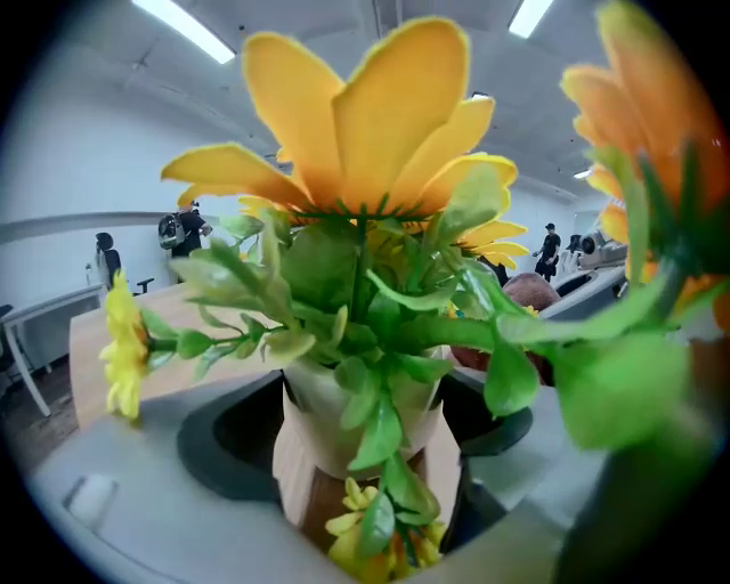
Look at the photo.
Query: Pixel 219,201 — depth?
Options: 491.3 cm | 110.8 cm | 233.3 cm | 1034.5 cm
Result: 233.3 cm
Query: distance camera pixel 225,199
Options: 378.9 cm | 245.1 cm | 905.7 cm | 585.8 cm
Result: 245.1 cm
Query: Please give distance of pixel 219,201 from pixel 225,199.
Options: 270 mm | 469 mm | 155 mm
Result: 155 mm
